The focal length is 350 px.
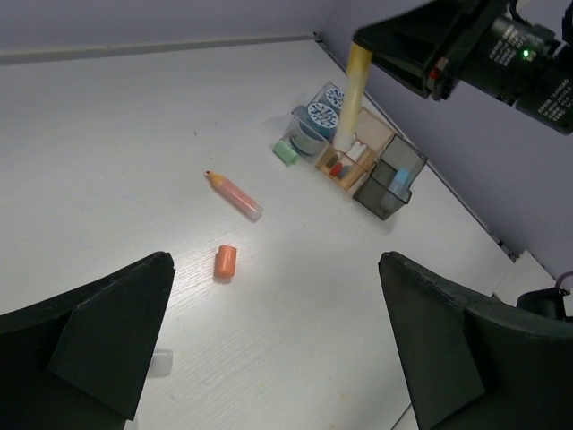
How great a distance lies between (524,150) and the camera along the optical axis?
684 mm

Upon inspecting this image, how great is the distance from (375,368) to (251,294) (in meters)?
0.195

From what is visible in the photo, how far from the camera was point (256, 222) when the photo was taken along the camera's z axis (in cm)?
51.5

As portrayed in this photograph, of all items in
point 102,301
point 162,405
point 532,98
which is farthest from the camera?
point 162,405

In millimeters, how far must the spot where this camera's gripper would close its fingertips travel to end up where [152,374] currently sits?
290

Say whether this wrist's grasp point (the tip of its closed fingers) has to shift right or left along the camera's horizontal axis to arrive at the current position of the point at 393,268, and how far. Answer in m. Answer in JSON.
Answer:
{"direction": "right", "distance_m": 0.046}

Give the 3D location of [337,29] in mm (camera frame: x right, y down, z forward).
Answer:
(123, -489, 891)

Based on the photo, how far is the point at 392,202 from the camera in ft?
1.935

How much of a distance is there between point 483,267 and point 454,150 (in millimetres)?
272

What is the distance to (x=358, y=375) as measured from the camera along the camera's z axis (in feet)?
1.486

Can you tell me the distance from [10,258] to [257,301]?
0.903 ft

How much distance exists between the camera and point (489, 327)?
2.75 inches

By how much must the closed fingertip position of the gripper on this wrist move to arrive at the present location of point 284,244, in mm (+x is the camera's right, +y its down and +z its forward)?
(-1, 19, 366)

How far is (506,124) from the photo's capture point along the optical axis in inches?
27.17

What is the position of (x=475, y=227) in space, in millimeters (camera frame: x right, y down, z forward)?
(392, 15, 730)

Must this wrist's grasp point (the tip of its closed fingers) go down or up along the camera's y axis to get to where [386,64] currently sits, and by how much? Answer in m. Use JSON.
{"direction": "up", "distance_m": 0.169}

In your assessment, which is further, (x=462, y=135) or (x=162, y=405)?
(x=462, y=135)

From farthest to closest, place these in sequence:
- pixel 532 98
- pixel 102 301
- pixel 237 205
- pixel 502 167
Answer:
pixel 502 167 → pixel 237 205 → pixel 532 98 → pixel 102 301

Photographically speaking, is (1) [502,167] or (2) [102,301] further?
(1) [502,167]

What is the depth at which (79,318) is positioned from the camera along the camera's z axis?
86 millimetres

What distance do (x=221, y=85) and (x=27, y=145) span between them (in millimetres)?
329

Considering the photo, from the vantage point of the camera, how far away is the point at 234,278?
45.6 cm

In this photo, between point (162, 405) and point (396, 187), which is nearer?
point (162, 405)

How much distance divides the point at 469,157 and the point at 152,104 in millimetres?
649

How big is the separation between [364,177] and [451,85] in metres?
0.305

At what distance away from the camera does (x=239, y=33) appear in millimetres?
760

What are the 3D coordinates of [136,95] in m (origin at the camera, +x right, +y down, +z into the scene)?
(-0.242, -0.197, 0.551)
